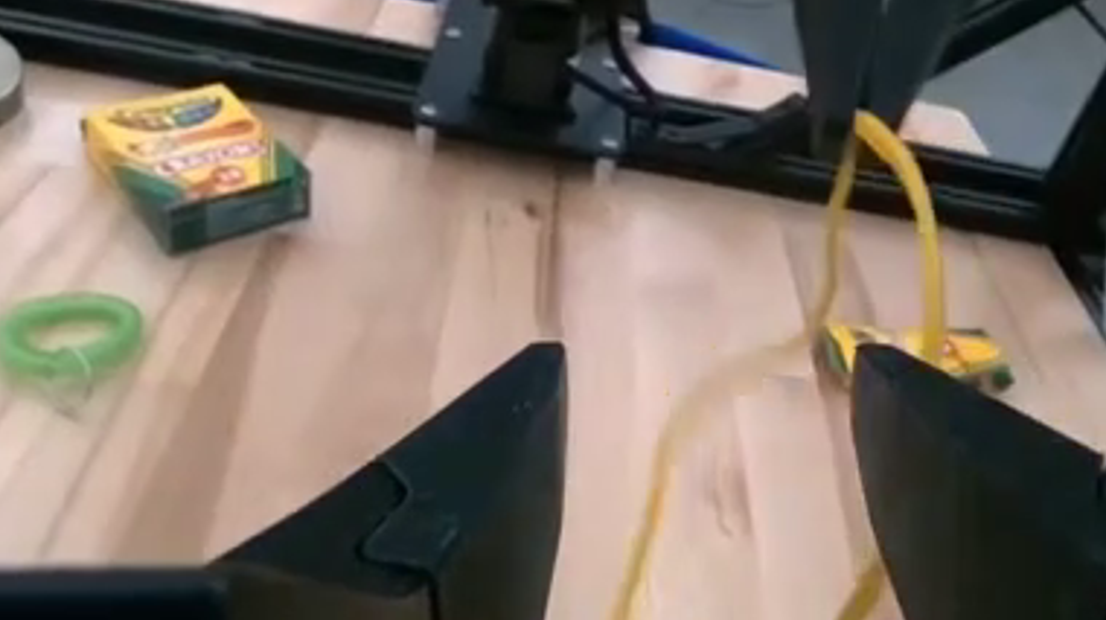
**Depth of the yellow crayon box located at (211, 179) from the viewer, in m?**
I'd estimate 0.446 meters.

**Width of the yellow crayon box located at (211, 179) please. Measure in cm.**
7.5 centimeters wide.

